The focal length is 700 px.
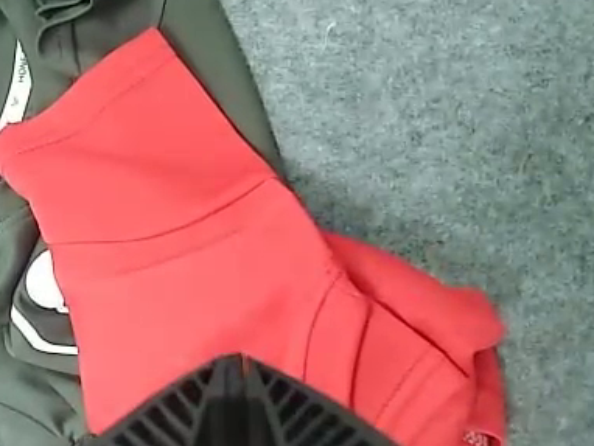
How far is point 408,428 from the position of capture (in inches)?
9.92

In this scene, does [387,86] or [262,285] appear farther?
[387,86]

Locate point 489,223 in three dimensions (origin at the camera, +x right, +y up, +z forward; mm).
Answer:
(81, 0, 297)

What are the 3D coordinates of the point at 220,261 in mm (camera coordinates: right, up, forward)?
(-29, -15, 261)

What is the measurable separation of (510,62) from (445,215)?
0.072 meters

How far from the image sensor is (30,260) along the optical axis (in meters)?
0.295

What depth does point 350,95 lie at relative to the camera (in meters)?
0.313

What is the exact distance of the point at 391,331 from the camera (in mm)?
247

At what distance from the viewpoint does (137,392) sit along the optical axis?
0.246 m

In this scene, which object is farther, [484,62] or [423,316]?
[484,62]

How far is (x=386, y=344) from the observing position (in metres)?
0.247

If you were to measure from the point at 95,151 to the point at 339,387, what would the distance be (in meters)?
0.144

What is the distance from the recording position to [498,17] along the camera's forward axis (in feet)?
1.019

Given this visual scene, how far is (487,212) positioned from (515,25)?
82 millimetres

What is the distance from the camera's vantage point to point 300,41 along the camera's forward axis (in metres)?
0.320

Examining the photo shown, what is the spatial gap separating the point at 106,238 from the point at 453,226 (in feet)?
0.471

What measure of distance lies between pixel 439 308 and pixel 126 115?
0.155 meters

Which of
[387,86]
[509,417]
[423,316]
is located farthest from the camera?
[387,86]

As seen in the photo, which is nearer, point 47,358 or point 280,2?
point 47,358

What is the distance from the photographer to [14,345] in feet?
0.960

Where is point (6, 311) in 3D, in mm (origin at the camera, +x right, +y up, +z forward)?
(-122, -37, 293)

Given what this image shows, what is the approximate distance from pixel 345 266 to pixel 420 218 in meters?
0.059

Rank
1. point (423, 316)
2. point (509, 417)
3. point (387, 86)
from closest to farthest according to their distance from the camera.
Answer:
point (423, 316)
point (509, 417)
point (387, 86)
